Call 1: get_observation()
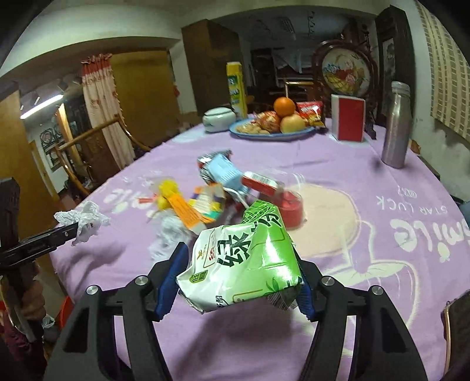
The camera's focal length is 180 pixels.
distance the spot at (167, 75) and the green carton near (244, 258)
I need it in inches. Going straight from the spot at (167, 75) to the green carton near (244, 258) covers 111.1 in.
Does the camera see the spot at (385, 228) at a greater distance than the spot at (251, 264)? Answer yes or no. Yes.
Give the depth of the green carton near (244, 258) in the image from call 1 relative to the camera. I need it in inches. Seen from the camera, the green carton near (244, 258) in the image from call 1 lies at a depth of 3.3 in.
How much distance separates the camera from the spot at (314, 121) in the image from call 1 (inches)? From the lens, the spot at (314, 121) in the image from call 1 is about 20.5 in away.
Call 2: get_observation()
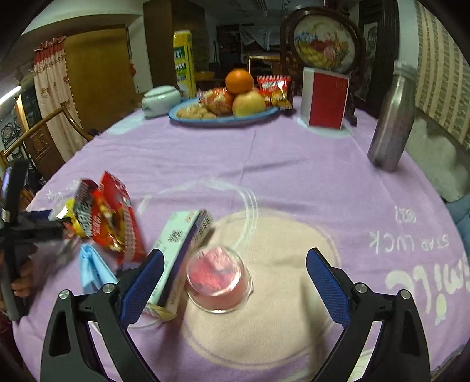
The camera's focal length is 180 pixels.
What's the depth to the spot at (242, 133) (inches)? The depth of the spot at (242, 133) is 13.8 in.
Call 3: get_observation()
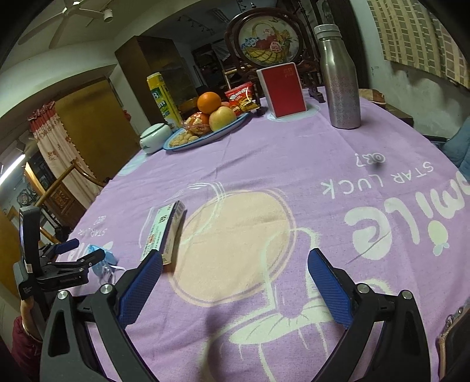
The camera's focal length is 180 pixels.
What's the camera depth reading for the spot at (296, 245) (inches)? The camera sees the spot at (296, 245) at a depth of 6.3 in.
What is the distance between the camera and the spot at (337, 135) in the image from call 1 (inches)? The spot at (337, 135) in the image from call 1 lies at roughly 18.4 in from the camera.
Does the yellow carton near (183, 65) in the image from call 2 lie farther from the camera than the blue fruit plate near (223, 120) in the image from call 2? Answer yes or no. Yes.
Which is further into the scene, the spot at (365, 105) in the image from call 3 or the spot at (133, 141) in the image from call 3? Of the spot at (365, 105) in the image from call 3 and the spot at (133, 141) in the image from call 3, the more distant from the viewpoint is the spot at (133, 141) in the image from call 3.
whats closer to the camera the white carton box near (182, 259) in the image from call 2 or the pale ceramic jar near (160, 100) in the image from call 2 For the white carton box near (182, 259) in the image from call 2 versus the pale ceramic jar near (160, 100) in the image from call 2, closer to the camera is the white carton box.
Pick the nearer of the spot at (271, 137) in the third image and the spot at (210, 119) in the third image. In the depth comparison of the spot at (271, 137) in the third image and the spot at (210, 119) in the third image, the closer one is the spot at (271, 137) in the third image.
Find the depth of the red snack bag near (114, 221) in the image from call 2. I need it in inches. Looking through the camera, the red snack bag near (114, 221) in the image from call 2 is about 4.9 in away.
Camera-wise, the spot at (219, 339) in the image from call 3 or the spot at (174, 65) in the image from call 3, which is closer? Of the two, the spot at (219, 339) in the image from call 3 and the spot at (174, 65) in the image from call 3, the one nearest the camera is the spot at (219, 339) in the image from call 3.
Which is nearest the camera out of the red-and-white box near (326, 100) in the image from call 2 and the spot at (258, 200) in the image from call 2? Between the red-and-white box near (326, 100) in the image from call 2 and the spot at (258, 200) in the image from call 2, the lens is nearest to the spot at (258, 200) in the image from call 2.
